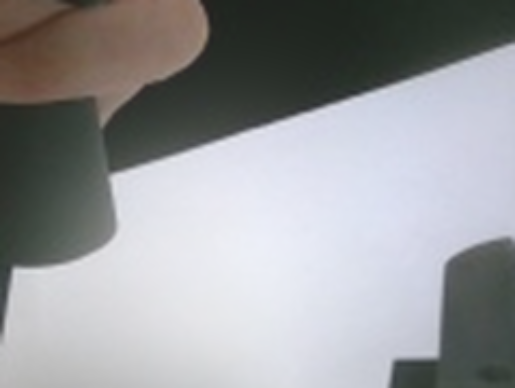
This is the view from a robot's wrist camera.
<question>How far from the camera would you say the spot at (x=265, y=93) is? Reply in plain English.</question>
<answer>The spot at (x=265, y=93) is at a depth of 81.4 cm.</answer>
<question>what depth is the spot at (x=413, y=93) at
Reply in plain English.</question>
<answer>From the lens, the spot at (x=413, y=93) is about 51.1 cm away.</answer>
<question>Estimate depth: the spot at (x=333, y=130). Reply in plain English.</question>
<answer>The camera depth at the spot at (x=333, y=130) is 50.0 cm.</answer>
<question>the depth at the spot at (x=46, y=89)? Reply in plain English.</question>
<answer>The distance between the camera and the spot at (x=46, y=89) comes out to 15.2 cm.</answer>
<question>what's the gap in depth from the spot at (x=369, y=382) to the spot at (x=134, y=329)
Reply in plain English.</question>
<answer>The front-to-back separation from the spot at (x=369, y=382) back to the spot at (x=134, y=329) is 8.5 cm.</answer>
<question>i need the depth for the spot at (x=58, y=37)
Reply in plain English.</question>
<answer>The spot at (x=58, y=37) is at a depth of 15.0 cm.</answer>
